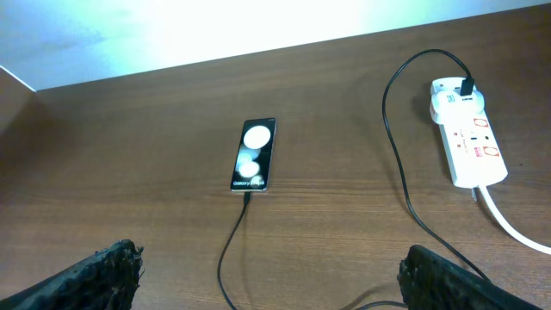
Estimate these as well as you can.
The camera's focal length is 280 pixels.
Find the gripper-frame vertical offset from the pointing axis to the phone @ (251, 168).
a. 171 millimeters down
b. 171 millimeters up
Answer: a.
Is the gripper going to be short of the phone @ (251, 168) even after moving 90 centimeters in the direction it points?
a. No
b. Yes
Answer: a.
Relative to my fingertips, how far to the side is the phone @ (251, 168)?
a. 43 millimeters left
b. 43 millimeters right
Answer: a.
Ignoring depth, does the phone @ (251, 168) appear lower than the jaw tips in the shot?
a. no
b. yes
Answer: a.
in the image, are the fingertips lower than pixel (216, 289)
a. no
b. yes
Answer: a.
